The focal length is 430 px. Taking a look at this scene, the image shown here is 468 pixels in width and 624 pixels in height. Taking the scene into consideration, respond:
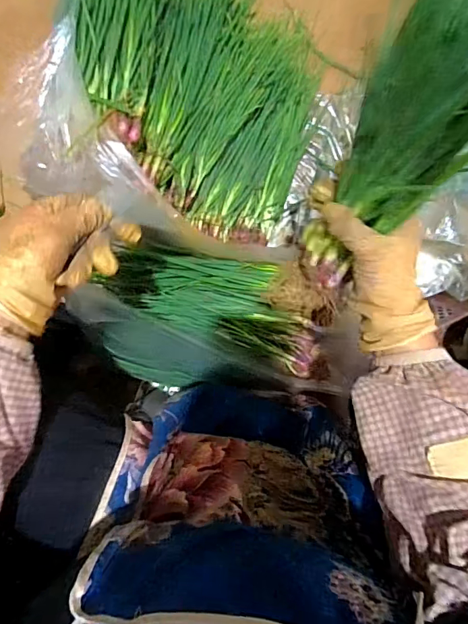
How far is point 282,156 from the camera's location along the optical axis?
710 mm

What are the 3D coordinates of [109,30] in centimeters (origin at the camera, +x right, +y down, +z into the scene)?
(-15.8, -35.5, 53.6)

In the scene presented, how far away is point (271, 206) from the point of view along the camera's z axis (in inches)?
28.39

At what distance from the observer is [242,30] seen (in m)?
0.607

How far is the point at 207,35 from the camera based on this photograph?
1.905ft

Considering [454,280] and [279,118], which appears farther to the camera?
[454,280]

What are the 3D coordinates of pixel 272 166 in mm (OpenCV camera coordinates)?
(60, -236, 703)

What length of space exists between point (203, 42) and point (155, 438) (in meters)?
0.517

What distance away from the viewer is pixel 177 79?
0.564 metres

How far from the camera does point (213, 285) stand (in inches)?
24.56

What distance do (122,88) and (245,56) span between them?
196mm

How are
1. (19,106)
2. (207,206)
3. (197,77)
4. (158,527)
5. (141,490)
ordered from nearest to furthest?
(158,527) < (141,490) < (19,106) < (197,77) < (207,206)

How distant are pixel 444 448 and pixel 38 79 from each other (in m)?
0.599

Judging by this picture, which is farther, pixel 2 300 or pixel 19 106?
pixel 19 106

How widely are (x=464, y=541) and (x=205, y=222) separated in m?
0.504

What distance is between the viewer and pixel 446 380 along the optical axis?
335 mm

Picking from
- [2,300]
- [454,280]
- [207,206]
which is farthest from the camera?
[454,280]

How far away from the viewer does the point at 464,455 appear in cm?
32.8

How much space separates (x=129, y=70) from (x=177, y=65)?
0.225 feet

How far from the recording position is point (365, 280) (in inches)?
14.11

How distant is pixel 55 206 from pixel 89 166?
8.52 inches

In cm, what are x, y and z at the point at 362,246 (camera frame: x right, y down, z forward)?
(10.2, -5.3, 35.1)

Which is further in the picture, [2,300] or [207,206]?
[207,206]
